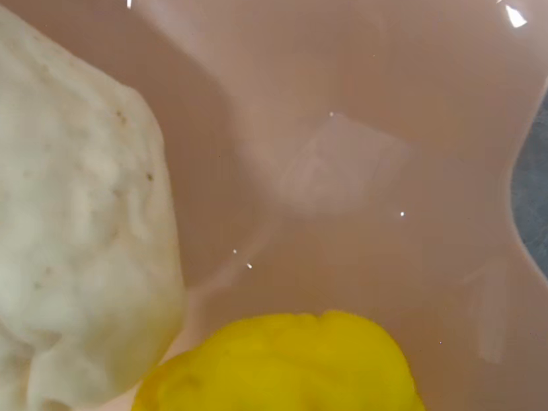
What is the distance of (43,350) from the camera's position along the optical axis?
0.261ft

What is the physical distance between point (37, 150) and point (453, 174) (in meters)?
0.10

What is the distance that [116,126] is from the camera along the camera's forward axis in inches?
3.35

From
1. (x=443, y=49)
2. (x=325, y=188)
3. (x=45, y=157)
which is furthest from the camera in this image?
(x=325, y=188)

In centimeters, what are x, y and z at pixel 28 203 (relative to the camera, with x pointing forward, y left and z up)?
(7.4, 4.0, 0.0)

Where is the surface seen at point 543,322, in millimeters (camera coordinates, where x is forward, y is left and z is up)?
(115, -72, -29)

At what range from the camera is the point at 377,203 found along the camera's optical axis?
0.439 ft

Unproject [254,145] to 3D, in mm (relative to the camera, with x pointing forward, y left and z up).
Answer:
(134, 6, 16)

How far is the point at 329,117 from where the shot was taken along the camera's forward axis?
131 mm

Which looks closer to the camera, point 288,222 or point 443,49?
point 443,49

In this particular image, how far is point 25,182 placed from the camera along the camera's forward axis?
0.07m

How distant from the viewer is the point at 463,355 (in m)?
0.12

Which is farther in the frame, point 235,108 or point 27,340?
point 235,108

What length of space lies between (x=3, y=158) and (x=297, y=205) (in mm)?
84

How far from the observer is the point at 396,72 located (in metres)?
0.12

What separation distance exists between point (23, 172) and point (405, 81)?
0.299ft

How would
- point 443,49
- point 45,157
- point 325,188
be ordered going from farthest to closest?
point 325,188 > point 443,49 > point 45,157

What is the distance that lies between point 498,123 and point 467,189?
1.9 centimetres

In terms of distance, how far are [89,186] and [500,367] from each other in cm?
11.3

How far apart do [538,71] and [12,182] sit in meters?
0.11

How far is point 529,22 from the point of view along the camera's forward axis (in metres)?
0.10

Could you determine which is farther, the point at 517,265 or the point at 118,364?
the point at 517,265

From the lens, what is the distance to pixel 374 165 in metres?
0.13
